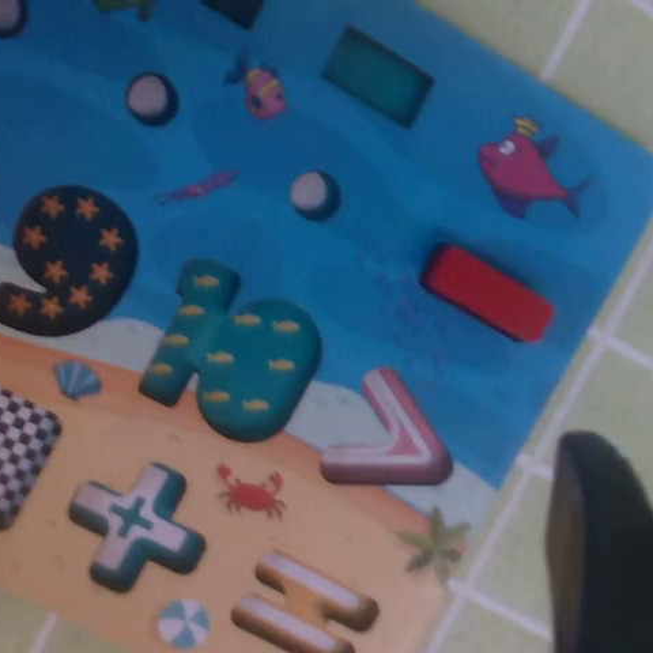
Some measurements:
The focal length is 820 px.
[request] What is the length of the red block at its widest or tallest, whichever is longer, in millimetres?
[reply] 37 mm
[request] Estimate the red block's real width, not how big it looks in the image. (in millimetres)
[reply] 13 mm
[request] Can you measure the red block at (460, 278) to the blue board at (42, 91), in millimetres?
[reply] 118 mm
